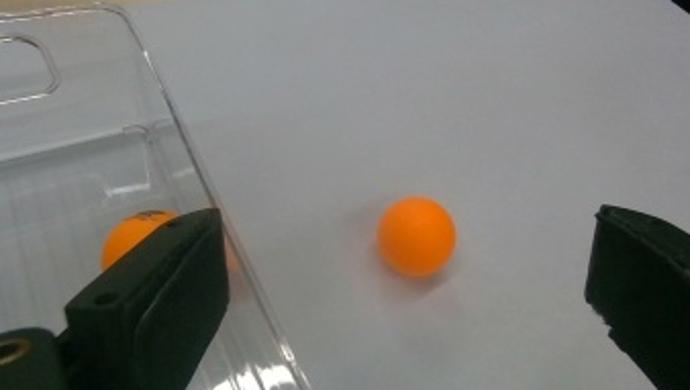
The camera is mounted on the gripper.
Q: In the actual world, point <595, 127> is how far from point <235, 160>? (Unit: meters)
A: It comes to 0.270 meters.
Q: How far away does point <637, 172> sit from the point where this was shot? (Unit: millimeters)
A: It's about 314 millimeters away.
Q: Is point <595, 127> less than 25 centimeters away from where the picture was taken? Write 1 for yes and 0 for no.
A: 0
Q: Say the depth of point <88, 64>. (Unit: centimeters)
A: 28.3 centimeters.
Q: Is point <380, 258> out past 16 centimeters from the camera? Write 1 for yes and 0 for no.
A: 1
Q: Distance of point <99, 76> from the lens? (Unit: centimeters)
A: The depth is 27.9 centimeters.
